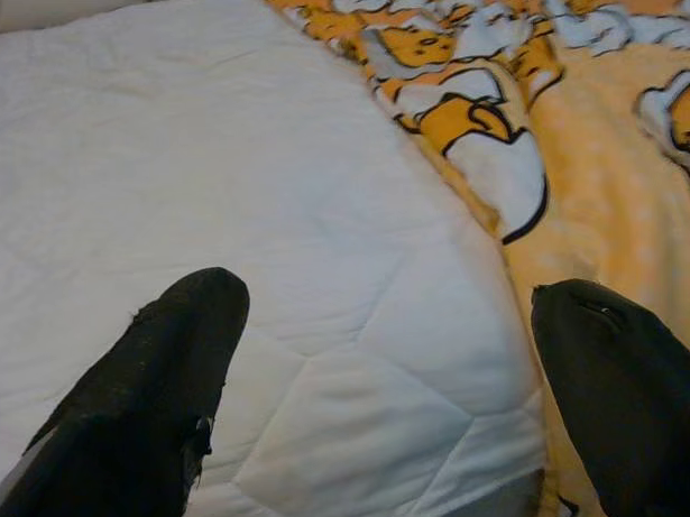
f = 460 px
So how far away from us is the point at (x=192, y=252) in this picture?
37.7 centimeters
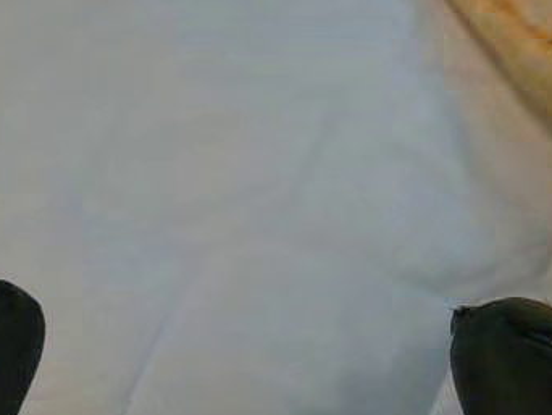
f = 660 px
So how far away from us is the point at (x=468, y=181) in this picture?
30.3 centimeters
